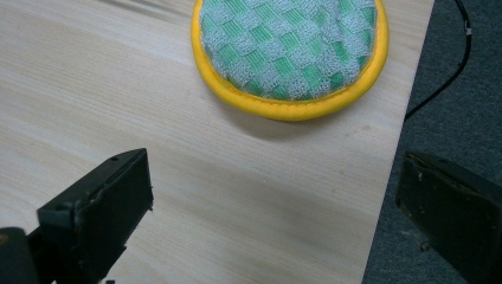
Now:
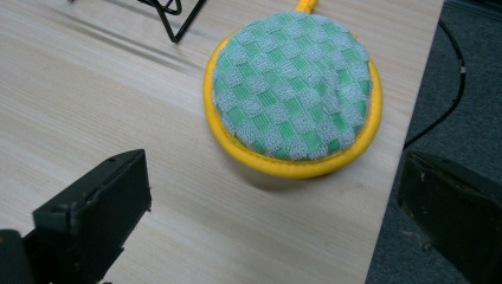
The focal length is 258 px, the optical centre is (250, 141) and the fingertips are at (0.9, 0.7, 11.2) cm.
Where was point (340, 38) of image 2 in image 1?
out of view
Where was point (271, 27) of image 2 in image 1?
out of view
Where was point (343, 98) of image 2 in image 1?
[345, 29]
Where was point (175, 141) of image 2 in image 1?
[165, 93]
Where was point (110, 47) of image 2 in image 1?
[88, 0]
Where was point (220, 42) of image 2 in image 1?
out of view
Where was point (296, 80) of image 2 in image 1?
[291, 13]
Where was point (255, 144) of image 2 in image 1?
[249, 84]
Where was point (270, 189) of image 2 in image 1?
[269, 138]
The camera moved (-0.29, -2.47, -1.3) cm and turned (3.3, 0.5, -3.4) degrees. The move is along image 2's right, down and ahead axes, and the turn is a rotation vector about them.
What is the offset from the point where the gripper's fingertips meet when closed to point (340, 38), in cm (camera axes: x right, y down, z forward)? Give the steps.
Same point in image 1: out of view, so can't triangulate
Depth by eye ≈ 17.3 cm
Right of the camera = (x - centre x) × depth / focal length = (340 - 250) × 17.3 / 258 = 6.0 cm
Down from the camera = (y - centre y) × depth / focal length = (38 - 141) × 17.3 / 258 = -6.9 cm
Offset = (right, down, depth) - fingertips = (6.0, -6.9, 17.3) - (0.9, 0.7, 11.2) = (5.1, -7.6, 6.1) cm
Between the fingers? no
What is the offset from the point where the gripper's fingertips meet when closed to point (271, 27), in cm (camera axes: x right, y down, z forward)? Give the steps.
Same point in image 1: out of view, so can't triangulate
Depth by eye ≈ 17.8 cm
Right of the camera = (x - centre x) × depth / focal length = (271 - 250) × 17.8 / 258 = 1.4 cm
Down from the camera = (y - centre y) × depth / focal length = (27 - 141) × 17.8 / 258 = -7.9 cm
Offset = (right, down, depth) - fingertips = (1.4, -7.9, 17.8) - (0.9, 0.7, 11.2) = (0.5, -8.6, 6.6) cm
Between the fingers? no
